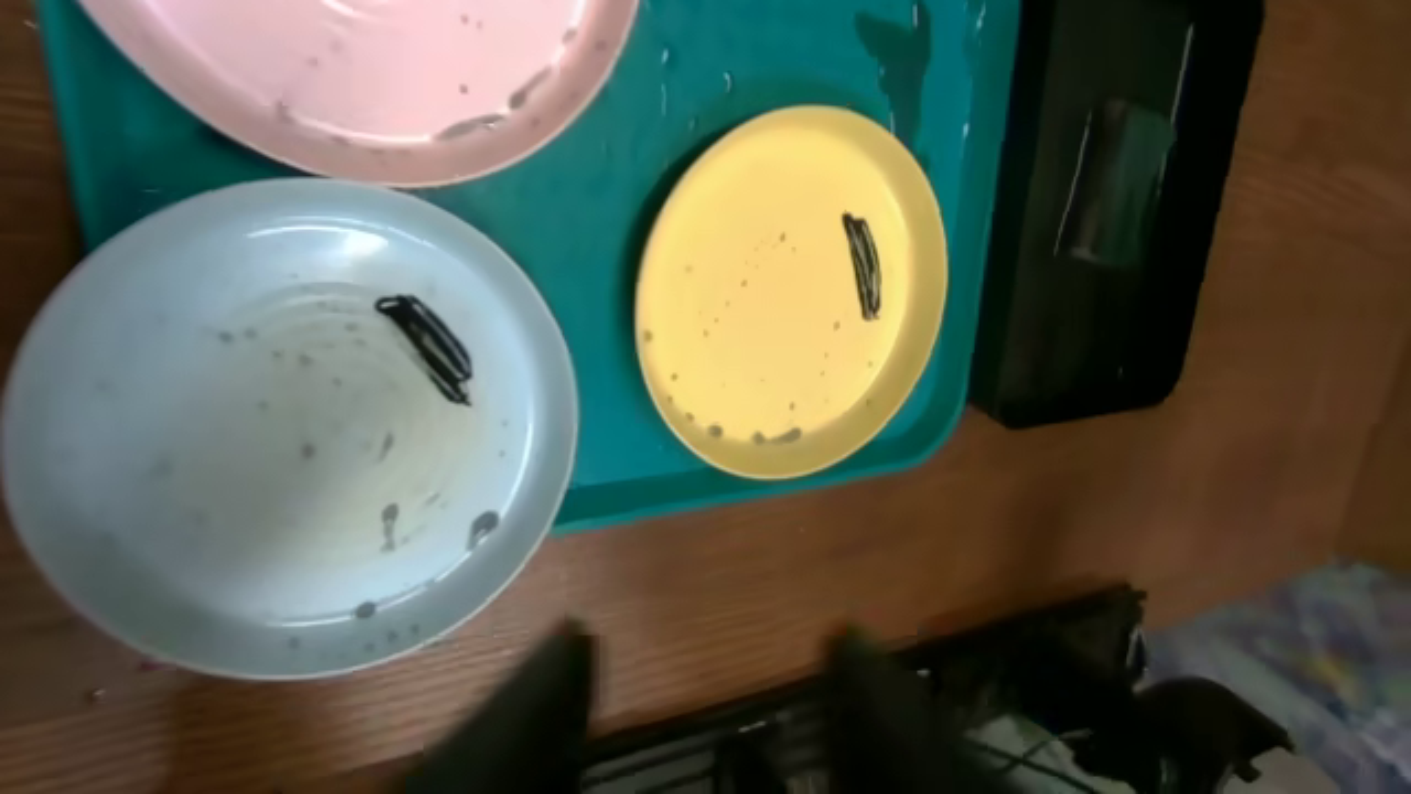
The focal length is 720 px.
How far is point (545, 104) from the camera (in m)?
0.286
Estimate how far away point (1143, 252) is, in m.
0.497
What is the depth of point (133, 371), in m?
0.240
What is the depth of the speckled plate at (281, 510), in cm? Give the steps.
Actual size ≈ 18.3 cm
Edge pixels: (288, 181), (288, 678)
Apparent size = 678 − 181 = 497 px
Depth = focal length × actual size ÷ apparent size = 720 × 18.3 ÷ 497 = 26.5 cm
